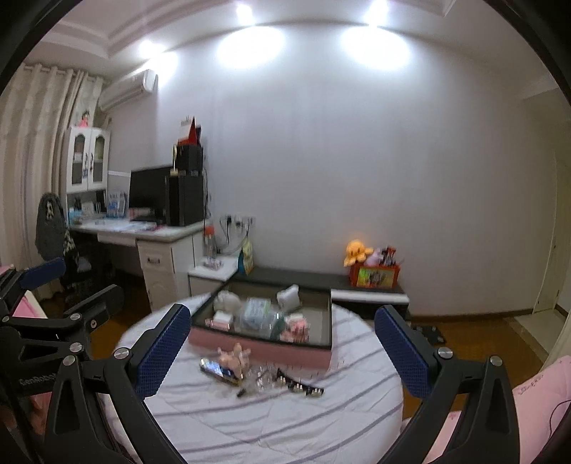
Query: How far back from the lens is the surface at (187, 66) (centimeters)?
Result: It's roughly 140.7 centimeters from the lens.
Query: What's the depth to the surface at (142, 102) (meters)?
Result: Around 1.562 meters.
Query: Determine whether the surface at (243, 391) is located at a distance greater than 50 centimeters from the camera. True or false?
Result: False.
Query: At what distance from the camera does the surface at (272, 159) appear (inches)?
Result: 58.6 inches or so.
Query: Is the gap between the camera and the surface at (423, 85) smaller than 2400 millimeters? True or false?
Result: True.
